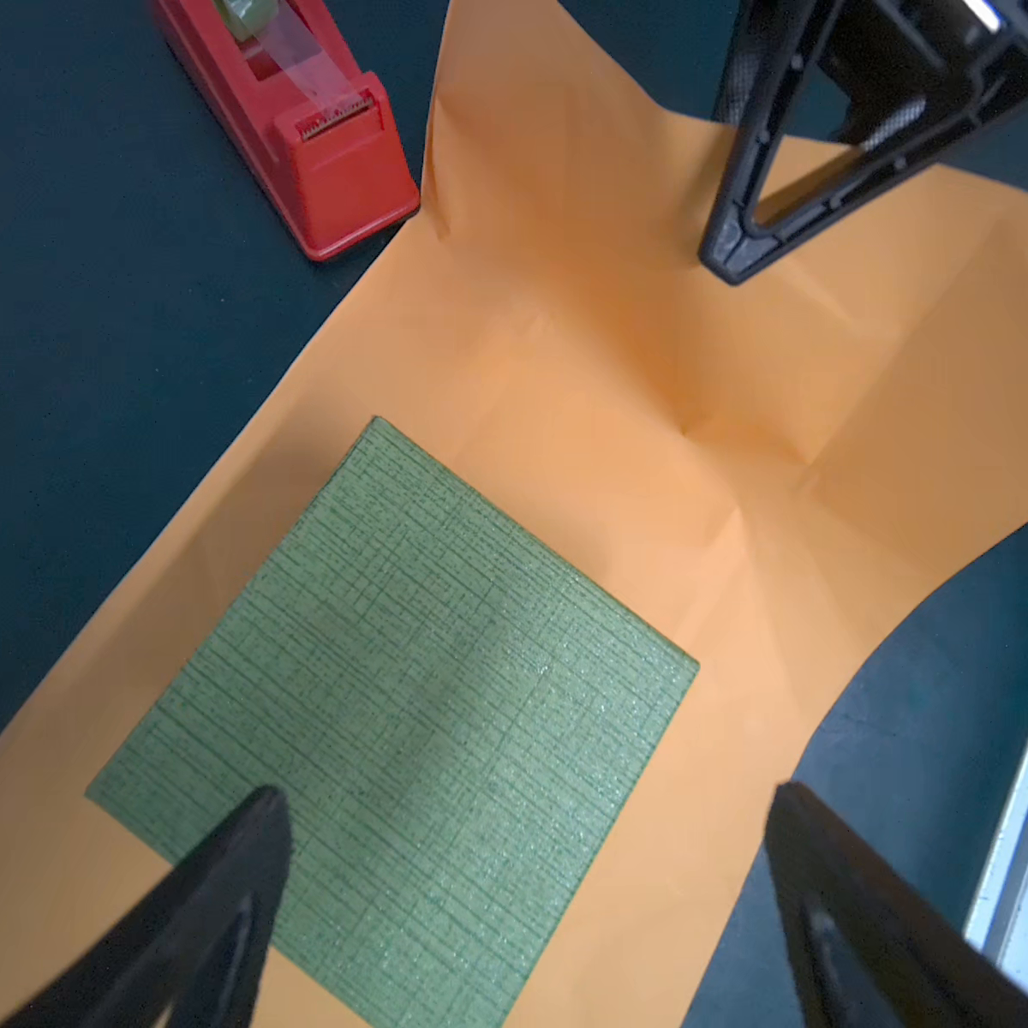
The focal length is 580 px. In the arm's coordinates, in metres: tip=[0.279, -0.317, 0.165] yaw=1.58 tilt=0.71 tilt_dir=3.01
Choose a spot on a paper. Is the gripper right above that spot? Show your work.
Paper: pixel (419, 676)
Going straight down, the gripper lands at: (498, 749)
Error right in the picture ≈ -0.024 m
Error up in the picture ≈ 0.020 m
Picture right, in the arm's axes = (cos(yaw), sin(yaw)) = (cos(1.58), sin(1.58)) = (-0.009, 1.000)
Picture up, in the arm's axes = (-sin(yaw), cos(yaw)) = (-1.000, -0.009)
Move = error right × picture right + error up × picture up = -0.024 × (-0.009, 1.000) + 0.020 × (-1.000, -0.009) = (-0.020, -0.024) m
New position = tip + move = (0.279, -0.317) + (-0.020, -0.024) = (0.259, -0.341) m
Distance to move = √((-0.020)² + (-0.024)²) = 0.031 m
Lined up (within 0.02 m)? 0.031 ≥ 0.02, so no
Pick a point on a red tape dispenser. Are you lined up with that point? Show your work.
Red tape dispenser: pixel (305, 112)
Going straight down, the gripper lands at: (498, 749)
Error right in the picture ≈ -0.076 m
Error up in the picture ≈ 0.215 m
Picture right, in the arm's axes = (cos(yaw), sin(yaw)) = (cos(1.58), sin(1.58)) = (-0.009, 1.000)
Picture up, in the arm's axes = (-sin(yaw), cos(yaw)) = (-1.000, -0.009)
Move = error right × picture right + error up × picture up = -0.076 × (-0.009, 1.000) + 0.215 × (-1.000, -0.009) = (-0.214, -0.078) m
New position = tip + move = (0.279, -0.317) + (-0.214, -0.078) = (0.065, -0.395) m
Distance to move = √((-0.214)² + (-0.078)²) = 0.228 m
Lined up (within 0.02 m)? 0.228 ≥ 0.02, so no
